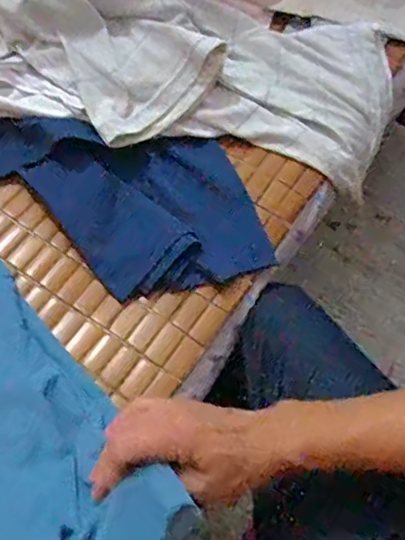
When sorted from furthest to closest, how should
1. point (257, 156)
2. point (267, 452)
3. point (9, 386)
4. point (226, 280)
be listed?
1. point (257, 156)
2. point (226, 280)
3. point (9, 386)
4. point (267, 452)

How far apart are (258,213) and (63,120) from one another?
227 millimetres

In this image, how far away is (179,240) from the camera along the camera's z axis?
59.4cm

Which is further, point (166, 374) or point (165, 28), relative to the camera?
point (165, 28)

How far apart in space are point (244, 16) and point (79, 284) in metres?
0.392

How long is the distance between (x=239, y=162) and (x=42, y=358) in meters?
0.294

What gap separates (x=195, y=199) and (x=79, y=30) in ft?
0.733

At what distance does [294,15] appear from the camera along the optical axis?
28.72 inches

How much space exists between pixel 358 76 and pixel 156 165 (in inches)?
10.97

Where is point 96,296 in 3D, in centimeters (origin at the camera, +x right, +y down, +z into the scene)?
(-10.4, 2.5, 57.4)

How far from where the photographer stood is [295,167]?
0.651 metres

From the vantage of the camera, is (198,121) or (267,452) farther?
(198,121)

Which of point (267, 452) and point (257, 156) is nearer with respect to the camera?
point (267, 452)

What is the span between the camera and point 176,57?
2.061 ft

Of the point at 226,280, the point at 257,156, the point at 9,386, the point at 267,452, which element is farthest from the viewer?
the point at 257,156

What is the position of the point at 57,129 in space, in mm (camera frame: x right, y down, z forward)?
(-153, -148, 603)

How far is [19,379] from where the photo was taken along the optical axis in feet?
1.686

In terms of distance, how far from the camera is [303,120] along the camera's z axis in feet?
2.196

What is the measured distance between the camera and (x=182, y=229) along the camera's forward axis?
0.596 meters

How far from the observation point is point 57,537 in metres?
0.400

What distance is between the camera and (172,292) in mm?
575

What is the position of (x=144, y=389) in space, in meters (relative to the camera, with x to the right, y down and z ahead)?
(-0.052, 0.107, 0.531)

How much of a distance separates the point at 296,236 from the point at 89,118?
253 millimetres
